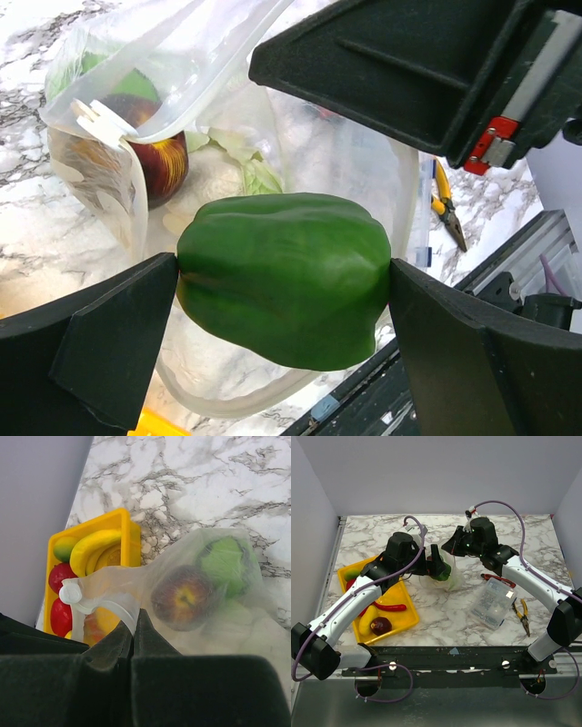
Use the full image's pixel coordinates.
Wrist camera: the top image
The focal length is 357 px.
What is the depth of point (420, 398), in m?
0.106
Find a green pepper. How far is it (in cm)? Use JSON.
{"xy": [284, 304], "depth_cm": 12.5}
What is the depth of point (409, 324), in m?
0.117
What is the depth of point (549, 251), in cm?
65.2
